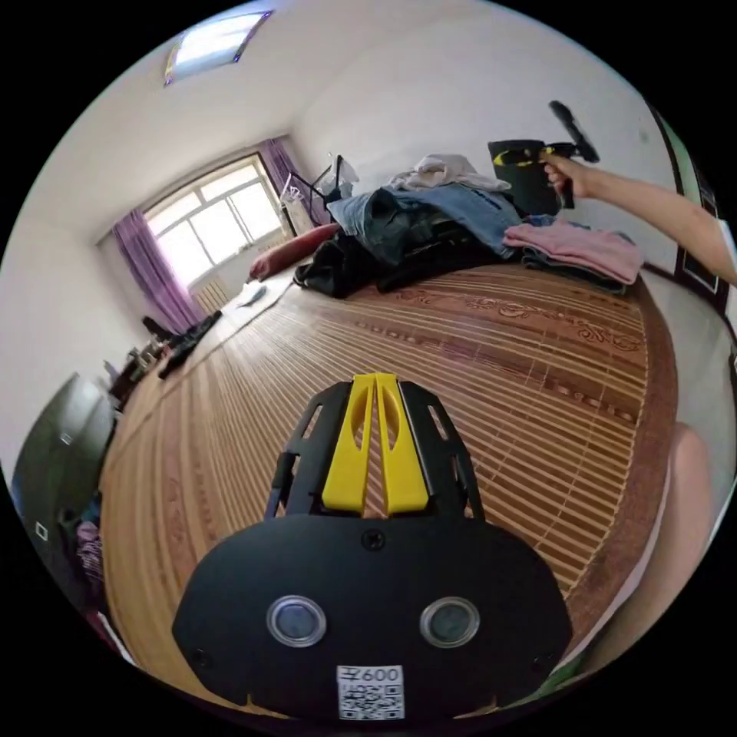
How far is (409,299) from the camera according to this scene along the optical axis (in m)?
0.502

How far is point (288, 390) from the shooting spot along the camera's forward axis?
43.8 centimetres

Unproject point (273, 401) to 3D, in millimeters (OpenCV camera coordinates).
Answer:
(-209, 53, 431)

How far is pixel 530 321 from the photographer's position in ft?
1.050

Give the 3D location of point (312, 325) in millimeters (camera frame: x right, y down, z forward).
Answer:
(-174, -146, 602)

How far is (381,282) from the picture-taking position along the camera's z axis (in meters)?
0.569

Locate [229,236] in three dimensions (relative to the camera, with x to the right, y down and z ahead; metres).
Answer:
(-2.895, -2.813, 3.283)

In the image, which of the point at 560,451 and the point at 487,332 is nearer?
the point at 560,451

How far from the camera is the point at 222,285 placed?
3504 mm

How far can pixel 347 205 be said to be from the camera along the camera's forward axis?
55.0 cm

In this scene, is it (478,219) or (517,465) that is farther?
(478,219)

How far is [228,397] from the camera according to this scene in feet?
1.680

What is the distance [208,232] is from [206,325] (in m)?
3.680

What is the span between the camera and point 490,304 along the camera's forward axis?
38.7cm

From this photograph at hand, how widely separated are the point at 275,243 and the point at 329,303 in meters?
4.430

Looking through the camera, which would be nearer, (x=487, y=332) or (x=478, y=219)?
(x=487, y=332)

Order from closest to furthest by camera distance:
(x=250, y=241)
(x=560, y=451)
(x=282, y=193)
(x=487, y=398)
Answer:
(x=560, y=451), (x=487, y=398), (x=282, y=193), (x=250, y=241)

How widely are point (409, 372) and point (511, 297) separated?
0.900 ft

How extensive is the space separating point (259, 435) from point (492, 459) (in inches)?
15.35

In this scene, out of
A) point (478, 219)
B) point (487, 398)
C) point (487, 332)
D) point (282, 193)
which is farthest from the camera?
point (282, 193)

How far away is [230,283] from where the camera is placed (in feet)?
11.772

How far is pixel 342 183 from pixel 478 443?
3.632 meters

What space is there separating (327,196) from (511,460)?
3588 millimetres
